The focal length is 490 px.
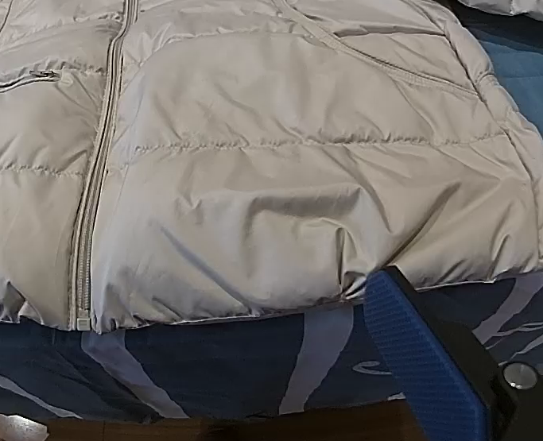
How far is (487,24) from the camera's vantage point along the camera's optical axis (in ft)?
1.257

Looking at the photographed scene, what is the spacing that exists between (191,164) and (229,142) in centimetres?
2.8

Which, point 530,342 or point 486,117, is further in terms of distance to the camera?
point 530,342

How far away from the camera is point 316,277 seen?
0.776ft

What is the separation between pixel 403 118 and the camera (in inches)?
11.39

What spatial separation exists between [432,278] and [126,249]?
15.5cm

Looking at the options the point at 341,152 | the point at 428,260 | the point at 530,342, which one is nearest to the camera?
the point at 428,260

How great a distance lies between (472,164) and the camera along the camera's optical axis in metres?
0.269

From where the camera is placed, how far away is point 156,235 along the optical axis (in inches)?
9.46

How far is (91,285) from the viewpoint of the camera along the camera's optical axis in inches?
9.71

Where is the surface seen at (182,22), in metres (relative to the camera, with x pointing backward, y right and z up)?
(-0.347, -0.065, 0.150)

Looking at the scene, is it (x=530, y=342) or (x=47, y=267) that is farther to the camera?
(x=530, y=342)

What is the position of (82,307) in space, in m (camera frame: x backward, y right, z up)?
(-0.248, -0.099, -0.050)

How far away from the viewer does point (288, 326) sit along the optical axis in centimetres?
26.9

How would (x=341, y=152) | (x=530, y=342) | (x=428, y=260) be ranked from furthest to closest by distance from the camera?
1. (x=530, y=342)
2. (x=341, y=152)
3. (x=428, y=260)

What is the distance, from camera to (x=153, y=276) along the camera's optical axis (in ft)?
0.784

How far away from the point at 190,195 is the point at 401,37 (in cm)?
19.8

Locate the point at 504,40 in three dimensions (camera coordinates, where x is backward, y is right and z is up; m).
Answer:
(-0.371, 0.209, 0.141)

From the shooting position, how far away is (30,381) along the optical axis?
0.338 m

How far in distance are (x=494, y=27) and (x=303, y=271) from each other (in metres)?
0.301

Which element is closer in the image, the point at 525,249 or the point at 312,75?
the point at 525,249

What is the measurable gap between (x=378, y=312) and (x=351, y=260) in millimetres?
121

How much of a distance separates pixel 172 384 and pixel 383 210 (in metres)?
0.208
